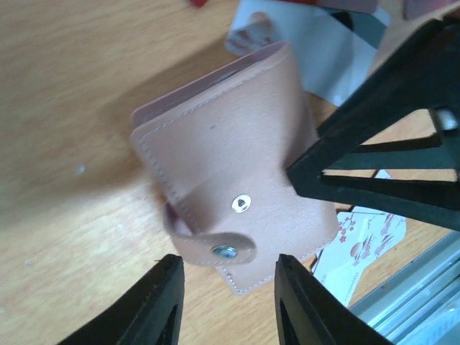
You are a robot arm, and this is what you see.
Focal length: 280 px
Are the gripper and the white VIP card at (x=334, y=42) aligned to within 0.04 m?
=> no
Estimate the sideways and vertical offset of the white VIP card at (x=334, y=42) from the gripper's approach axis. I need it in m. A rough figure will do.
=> To line the gripper up with the white VIP card at (x=334, y=42) in its own frame, it should move 0.05 m right and 0.07 m up.
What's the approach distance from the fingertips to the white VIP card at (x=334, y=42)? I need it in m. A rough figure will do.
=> Measured along the approach axis, the fingertips are short of the white VIP card at (x=334, y=42) by 0.08 m.
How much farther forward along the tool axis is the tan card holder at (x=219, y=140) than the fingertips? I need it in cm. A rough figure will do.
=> The forward offset of the tan card holder at (x=219, y=140) from the gripper's fingertips along the gripper's pointing direction is 3 cm.
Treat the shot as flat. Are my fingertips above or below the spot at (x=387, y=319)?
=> In the shot, the fingertips are above the spot at (x=387, y=319).
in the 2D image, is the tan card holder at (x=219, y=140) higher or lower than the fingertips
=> In the 2D image, the tan card holder at (x=219, y=140) appears higher than the fingertips.
